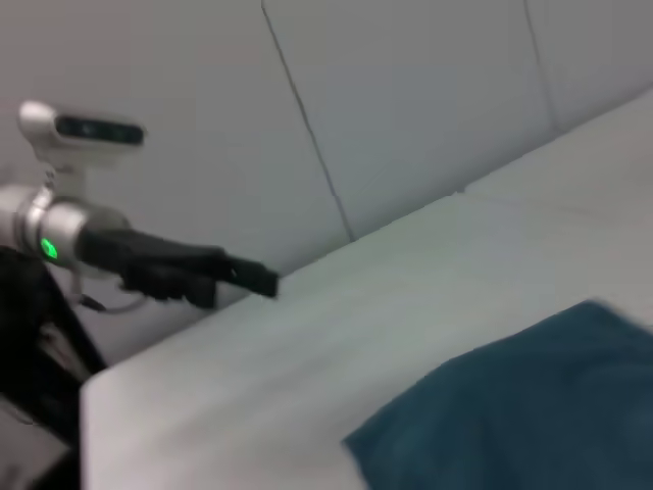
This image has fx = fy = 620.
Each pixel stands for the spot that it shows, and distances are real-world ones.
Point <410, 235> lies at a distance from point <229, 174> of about 27.4 cm.
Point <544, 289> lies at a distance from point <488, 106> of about 45.9 cm.
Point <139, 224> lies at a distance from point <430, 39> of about 49.4 cm.
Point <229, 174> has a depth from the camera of 88.7 cm.
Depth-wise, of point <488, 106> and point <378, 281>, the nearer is point <378, 281>.
